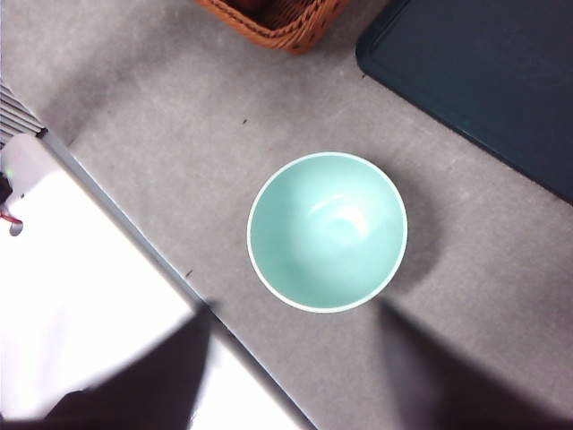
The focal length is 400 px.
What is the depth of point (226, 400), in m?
0.338
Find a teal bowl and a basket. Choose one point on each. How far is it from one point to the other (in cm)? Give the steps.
Teal bowl: pixel (327, 227), depth ≈ 34.6 cm
Basket: pixel (289, 26), depth ≈ 33.5 cm
Difference in the image plane ≈ 17.0 cm
Depth difference = 34.6 - 33.5 = 1.1 cm
Total distance = √(difference in the image plane² + depth difference²) = √(17.0² + 1.1²) = 17.0 cm
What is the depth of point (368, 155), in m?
0.359
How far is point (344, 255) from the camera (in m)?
0.333
